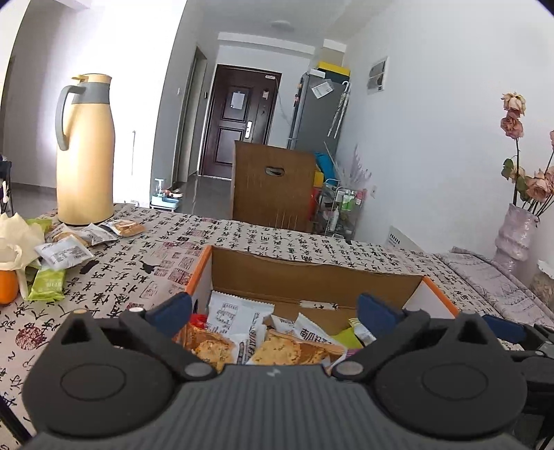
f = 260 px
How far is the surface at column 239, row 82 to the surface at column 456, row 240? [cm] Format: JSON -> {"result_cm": 438.8}
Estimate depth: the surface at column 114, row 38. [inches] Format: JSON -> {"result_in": 71.3}
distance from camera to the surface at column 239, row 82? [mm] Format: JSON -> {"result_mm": 4092}
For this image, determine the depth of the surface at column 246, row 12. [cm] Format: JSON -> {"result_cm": 262.6}
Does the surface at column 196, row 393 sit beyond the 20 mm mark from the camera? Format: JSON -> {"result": true}
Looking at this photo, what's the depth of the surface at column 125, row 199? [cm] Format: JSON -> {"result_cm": 249.8}
